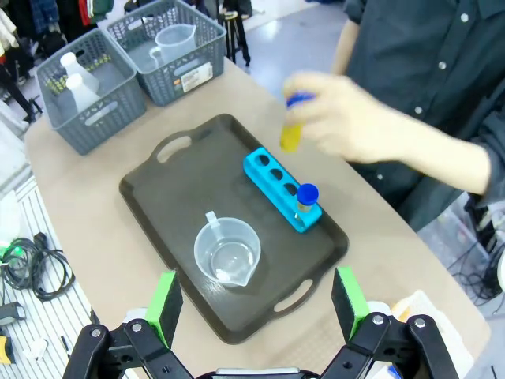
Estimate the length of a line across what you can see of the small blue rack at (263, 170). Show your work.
Real span ≈ 17.1 cm
Edges: (249, 155), (313, 223)
Span in pixels = √((313 - 249)² + (223 - 155)²) = 93 px
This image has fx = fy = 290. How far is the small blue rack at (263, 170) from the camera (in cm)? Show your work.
Depth = focal length × real span / span in pixels = 290 × 17.1 / 93 = 53.3 cm
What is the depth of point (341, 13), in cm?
232.1
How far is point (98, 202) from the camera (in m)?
0.56
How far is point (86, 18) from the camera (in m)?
1.20
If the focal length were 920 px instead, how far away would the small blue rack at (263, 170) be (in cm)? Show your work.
Depth = focal length × real span / span in pixels = 920 × 17.1 / 93 = 169.2 cm
